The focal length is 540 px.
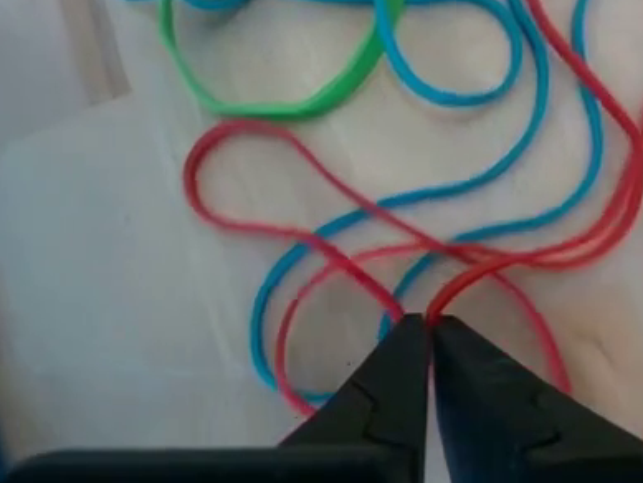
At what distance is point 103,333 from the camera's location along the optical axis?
0.12 m

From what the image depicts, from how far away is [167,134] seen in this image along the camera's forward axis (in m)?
0.13

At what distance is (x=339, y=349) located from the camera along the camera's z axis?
114 mm

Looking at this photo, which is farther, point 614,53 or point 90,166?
point 90,166

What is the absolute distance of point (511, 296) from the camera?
10.8 centimetres

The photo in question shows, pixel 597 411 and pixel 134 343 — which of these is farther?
pixel 134 343

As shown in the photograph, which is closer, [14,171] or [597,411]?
[597,411]

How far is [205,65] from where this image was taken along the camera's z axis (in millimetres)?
129

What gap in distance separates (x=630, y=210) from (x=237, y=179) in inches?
3.37

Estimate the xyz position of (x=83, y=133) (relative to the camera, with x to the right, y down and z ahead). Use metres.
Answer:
(-0.056, -0.026, 0.133)

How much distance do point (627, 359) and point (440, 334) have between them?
0.04m

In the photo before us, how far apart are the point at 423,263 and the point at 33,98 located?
10.2 centimetres

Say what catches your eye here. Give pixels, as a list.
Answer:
- red band (463, 283)

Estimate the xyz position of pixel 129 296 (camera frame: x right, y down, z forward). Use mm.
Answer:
(-43, 12, 125)

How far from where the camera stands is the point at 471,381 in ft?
0.24

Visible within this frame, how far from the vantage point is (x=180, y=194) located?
12.6cm

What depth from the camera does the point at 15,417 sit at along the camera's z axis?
127 mm

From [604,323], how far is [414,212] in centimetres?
4.6
